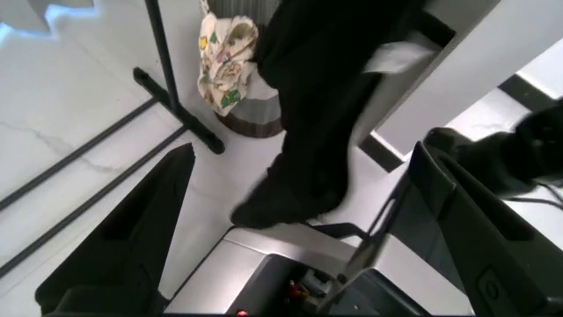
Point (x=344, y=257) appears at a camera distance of 0.598 m.
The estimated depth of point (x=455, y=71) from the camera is 0.634 m.
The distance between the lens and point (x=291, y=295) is 0.680 m.
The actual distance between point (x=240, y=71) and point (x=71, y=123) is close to 0.639 m.
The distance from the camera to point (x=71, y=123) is 0.846 m.
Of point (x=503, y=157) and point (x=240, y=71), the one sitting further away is point (x=240, y=71).
